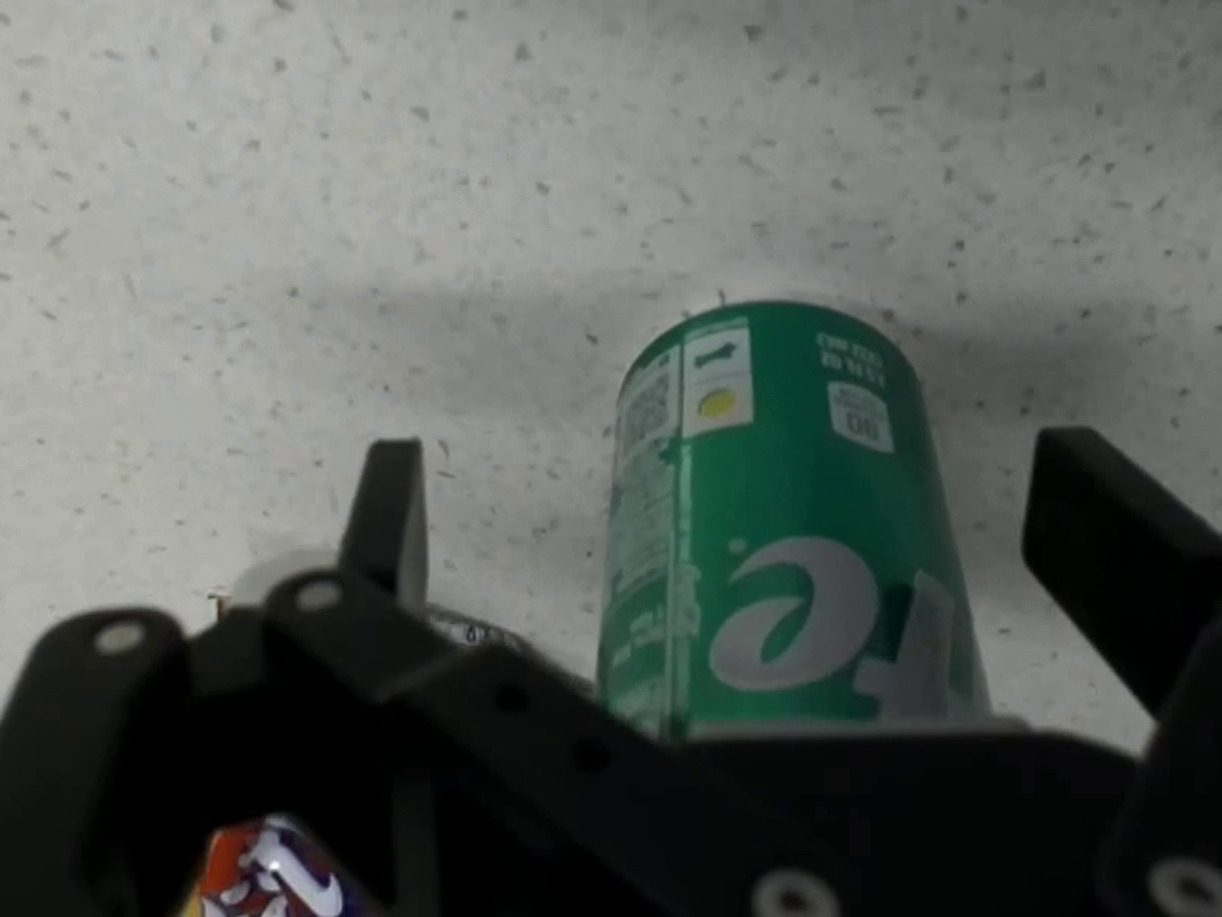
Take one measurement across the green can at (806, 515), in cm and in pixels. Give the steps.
Real size ~ 5.5 cm
Opposite edges: (605, 526), (947, 508)
Size in pixels = sqrt((947 - 605)**2 + (526 - 508)**2) = 342 px
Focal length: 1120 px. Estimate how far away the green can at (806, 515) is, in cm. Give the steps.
Distance from the camera = focal length * real size / size in pixels = 1120 * 5.5 / 342 = 18.0 cm
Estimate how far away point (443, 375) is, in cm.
22.8
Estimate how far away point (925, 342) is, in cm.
20.8
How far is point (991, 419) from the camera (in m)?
0.218
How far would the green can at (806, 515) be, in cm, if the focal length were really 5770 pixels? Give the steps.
Distance from the camera = focal length * real size / size in pixels = 5770 * 5.5 / 342 = 92.8 cm
